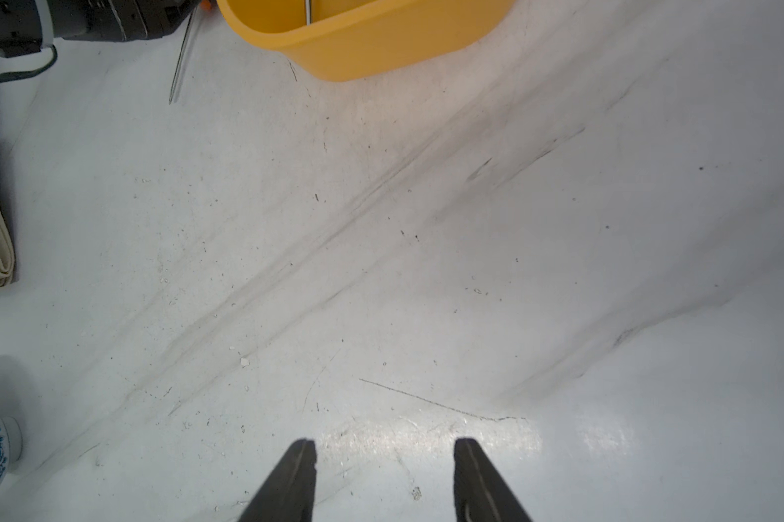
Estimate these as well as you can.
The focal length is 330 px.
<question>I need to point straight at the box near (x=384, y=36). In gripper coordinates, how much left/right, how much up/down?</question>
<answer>The gripper should go 0.2 centimetres to the left and 10.9 centimetres up.</answer>
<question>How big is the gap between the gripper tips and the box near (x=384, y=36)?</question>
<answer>16.8 centimetres in a straight line.</answer>
